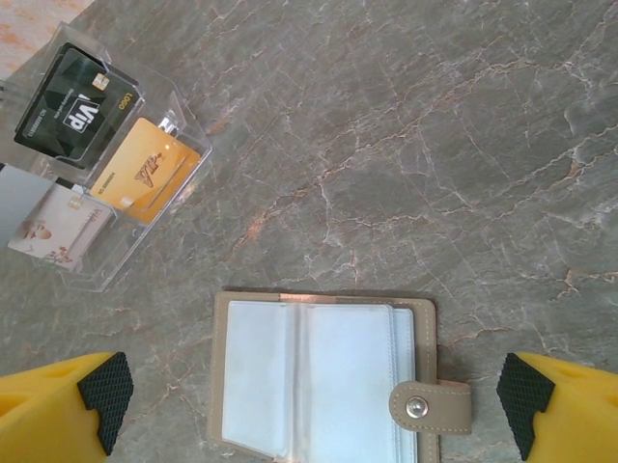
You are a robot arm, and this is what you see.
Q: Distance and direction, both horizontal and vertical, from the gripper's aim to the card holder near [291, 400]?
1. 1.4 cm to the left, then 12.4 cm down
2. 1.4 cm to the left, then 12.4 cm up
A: 1
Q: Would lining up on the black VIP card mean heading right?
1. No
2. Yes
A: 1
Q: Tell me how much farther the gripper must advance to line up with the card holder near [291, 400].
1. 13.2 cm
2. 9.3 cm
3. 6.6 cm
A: 2
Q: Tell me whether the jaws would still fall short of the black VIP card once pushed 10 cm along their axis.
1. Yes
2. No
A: 1
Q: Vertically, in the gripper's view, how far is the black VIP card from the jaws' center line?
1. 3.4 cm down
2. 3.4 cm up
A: 2
